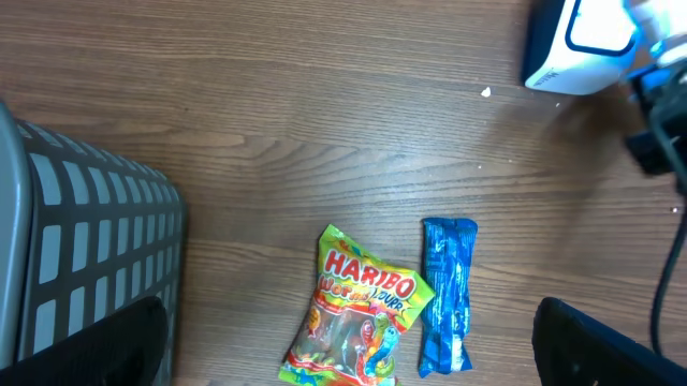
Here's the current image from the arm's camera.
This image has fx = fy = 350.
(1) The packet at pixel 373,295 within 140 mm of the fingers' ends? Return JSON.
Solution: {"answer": false}
